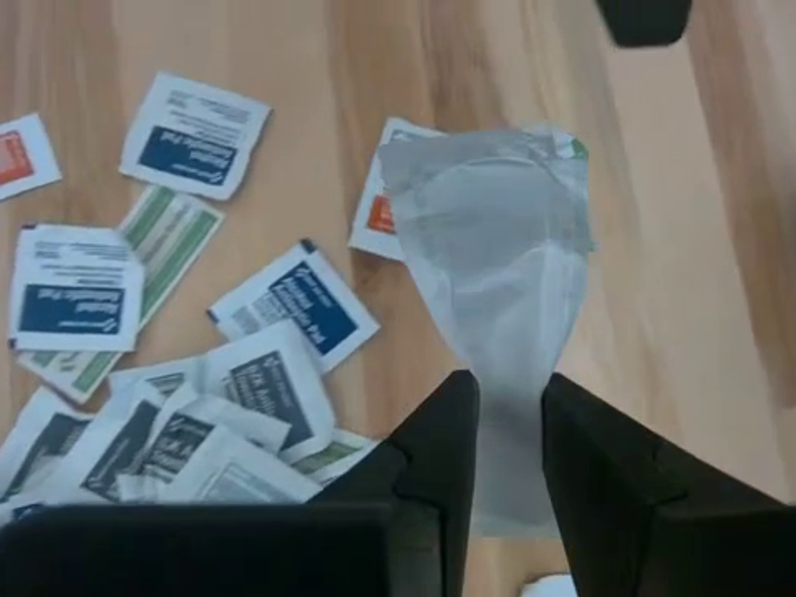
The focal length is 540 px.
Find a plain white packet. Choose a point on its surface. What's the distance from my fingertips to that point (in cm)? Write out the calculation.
Where the fingertips would meet: pixel (510, 392), depth ≈ 10.9 cm
Plain white packet: pixel (486, 188), depth ≈ 10.0 cm
Ahead = object depth − fingertip depth = 10.0 − 10.9 = -0.9 cm
Right of the fingertips ≈ -0.5 cm
Down from the fingertips ≈ -3.9 cm
Distance = √(ahead² + right² + down²) = √((-0.9)² + (-0.5)² + (-3.9)²) = 4.0 cm
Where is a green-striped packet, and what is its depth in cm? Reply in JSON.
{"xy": [169, 224], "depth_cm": 22.1}
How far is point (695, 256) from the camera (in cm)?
24.7
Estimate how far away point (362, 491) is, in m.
0.06
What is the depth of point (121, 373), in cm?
20.4
